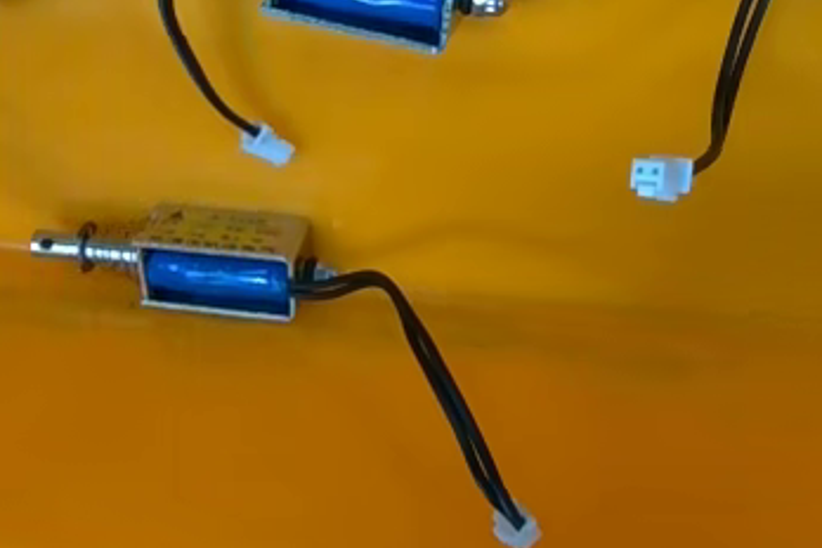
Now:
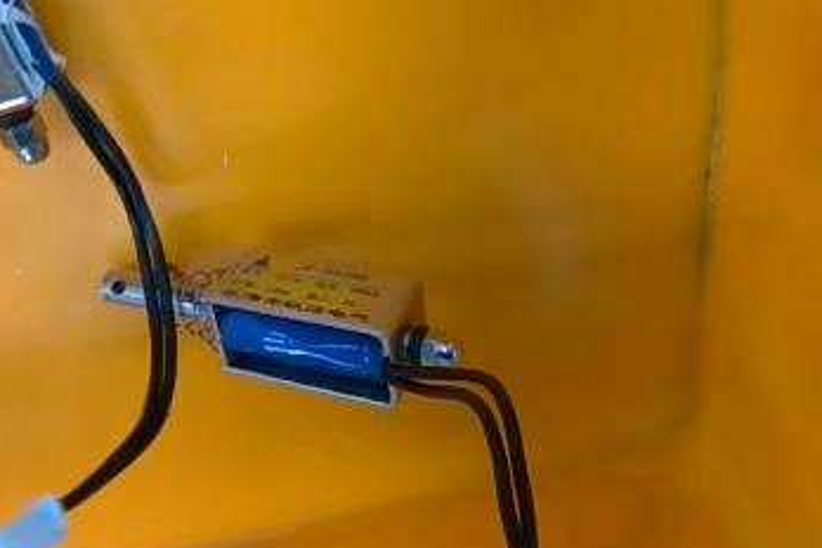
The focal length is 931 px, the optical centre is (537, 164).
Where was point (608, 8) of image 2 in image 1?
out of view
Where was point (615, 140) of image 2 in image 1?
out of view
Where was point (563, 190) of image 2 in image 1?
out of view
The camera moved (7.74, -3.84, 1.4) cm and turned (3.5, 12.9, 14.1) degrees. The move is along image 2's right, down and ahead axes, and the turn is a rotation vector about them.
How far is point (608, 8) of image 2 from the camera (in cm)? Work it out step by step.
In image 1: out of view, so can't triangulate
Depth by eye ≈ 15.3 cm
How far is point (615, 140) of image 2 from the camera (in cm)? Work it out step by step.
In image 1: out of view, so can't triangulate
Depth by eye ≈ 16.5 cm
